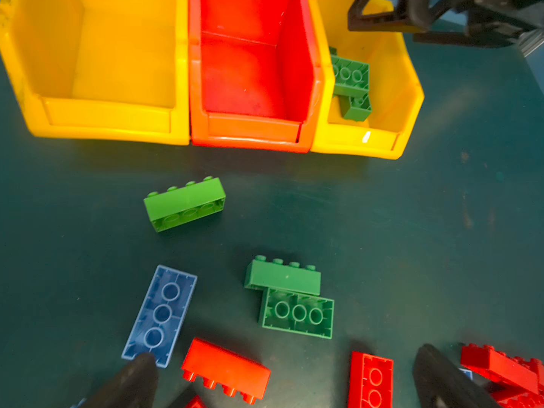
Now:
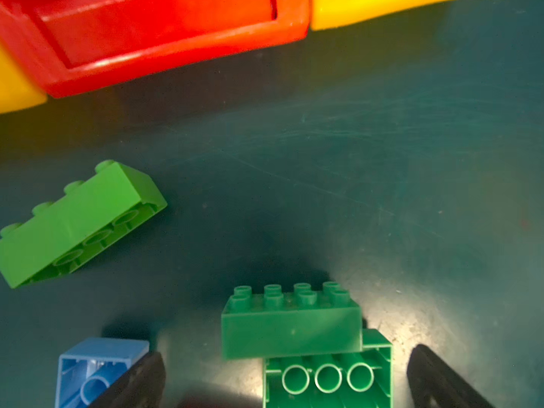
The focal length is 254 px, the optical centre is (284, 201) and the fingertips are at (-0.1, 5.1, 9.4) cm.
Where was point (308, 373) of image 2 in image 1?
[289, 307]
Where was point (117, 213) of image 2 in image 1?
[209, 201]
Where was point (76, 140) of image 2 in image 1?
[181, 166]
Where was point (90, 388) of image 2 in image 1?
[167, 289]
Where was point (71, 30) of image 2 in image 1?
[217, 123]
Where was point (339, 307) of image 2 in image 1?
[310, 270]
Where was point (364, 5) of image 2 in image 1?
[332, 148]
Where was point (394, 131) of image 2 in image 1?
[341, 204]
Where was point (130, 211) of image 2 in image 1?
[213, 203]
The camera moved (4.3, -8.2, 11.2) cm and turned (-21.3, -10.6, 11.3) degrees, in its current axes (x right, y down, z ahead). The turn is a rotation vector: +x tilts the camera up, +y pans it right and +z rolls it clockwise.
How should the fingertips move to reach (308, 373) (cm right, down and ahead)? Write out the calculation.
Same point in image 1: (289, 307)
Lens distortion: small
With the camera's turn undone = (289, 307) rotated by (21.3, 10.6, -11.3) degrees = (346, 201)
Shift in y = 201 - 373 = -172 px
Pixels from centre = 201 - 201 = 0 px
Depth = (focal length * move down - pixels from centre * move ahead) / shift = (254 * (-8.2) - 0 * 11.2) / (-172) = (-2082.8 - 0) / (-172) = -2082.8 / (-172) = 12.1 cm
Right of the camera ≈ 1.2 cm
Down from the camera ≈ 7.6 cm
Offset = (right, down, depth) - fingertips = (1.2, 7.6, 12.1) - (-0.1, 5.1, 9.4) = (1.3, 2.5, 2.7) cm
Would closing now pinch that exact spot? no
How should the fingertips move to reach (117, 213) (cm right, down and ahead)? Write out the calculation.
Same point in image 1: (209, 201)
Lens distortion: small
With the camera's turn undone = (209, 201) rotated by (21.3, 10.6, -11.3) degrees = (247, 115)
Shift in x = 247 - 117 = 130 px
Pixels from centre = 247 - 284 = -37 px
Depth = (focal length * move right - pixels from centre * move ahead) / shift = (254 * 4.3 - (-37) * 11.2) / 130 = (1092.2 - (-414.4)) / 130 = 1506.6 / 130 = 11.6 cm
Right of the camera = (x - centre x) * depth / focal length = (117 - 284) * 11.6 / 254 = -7.6 cm
Down from the camera = (y - centre y) * depth / focal length = (213 - 201) * 11.6 / 254 = 0.5 cm
Offset = (right, down, depth) - fingertips = (-7.6, 0.5, 11.6) - (-0.1, 5.1, 9.4) = (-7.5, -4.6, 2.2) cm
Would closing now pinch that exact spot? no
